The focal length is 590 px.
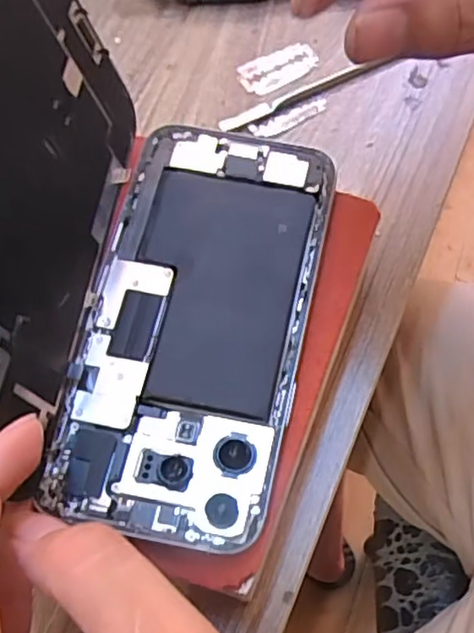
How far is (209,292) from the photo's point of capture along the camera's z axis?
226mm

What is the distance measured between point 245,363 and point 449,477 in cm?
27.3

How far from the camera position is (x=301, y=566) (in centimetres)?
21.5

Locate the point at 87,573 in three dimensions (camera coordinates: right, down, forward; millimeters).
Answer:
(-37, 64, 139)

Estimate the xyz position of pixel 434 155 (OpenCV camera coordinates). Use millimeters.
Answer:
(97, -73, 311)

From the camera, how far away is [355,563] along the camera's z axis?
0.886 meters

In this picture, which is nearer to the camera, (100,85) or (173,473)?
(173,473)

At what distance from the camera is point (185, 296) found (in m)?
0.225

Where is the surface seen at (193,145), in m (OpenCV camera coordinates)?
(-0.016, -0.062, 0.258)

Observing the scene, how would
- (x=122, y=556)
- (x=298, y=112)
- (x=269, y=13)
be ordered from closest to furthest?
(x=122, y=556)
(x=298, y=112)
(x=269, y=13)

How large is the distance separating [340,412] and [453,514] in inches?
8.56

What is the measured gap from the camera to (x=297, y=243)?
0.772ft

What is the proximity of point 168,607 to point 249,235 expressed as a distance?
0.144 metres

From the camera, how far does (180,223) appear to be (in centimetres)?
24.3

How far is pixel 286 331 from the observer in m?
0.217

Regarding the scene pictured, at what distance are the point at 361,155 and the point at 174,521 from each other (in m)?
0.210

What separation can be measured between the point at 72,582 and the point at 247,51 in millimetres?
295

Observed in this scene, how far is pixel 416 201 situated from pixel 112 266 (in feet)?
0.494

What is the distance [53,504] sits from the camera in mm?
187

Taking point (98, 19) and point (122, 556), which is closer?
point (122, 556)

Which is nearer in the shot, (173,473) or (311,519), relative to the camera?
(173,473)

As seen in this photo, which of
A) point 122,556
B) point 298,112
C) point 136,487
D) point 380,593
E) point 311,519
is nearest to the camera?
point 122,556

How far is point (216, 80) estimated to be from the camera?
13.54 inches
